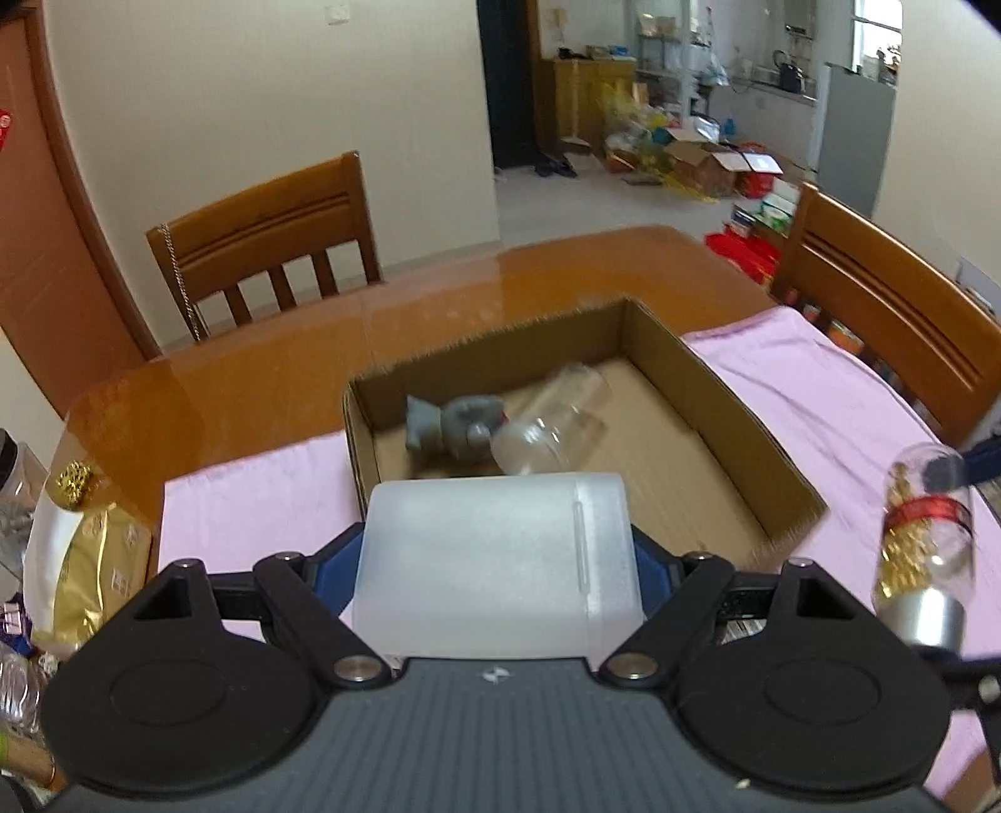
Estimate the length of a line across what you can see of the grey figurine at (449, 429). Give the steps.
Physical size ~ 6.3 cm
Opposite edges: (406, 429), (497, 429)
Apparent size = 497 - 406 = 91 px
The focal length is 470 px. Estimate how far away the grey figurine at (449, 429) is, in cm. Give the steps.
Depth = focal length * physical size / apparent size = 470 * 6.3 / 91 = 32.5 cm
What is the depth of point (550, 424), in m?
0.299
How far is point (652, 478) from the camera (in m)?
0.320
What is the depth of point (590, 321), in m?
0.384
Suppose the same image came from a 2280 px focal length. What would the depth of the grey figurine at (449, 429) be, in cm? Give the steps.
Depth = focal length * physical size / apparent size = 2280 * 6.3 / 91 = 157.8 cm
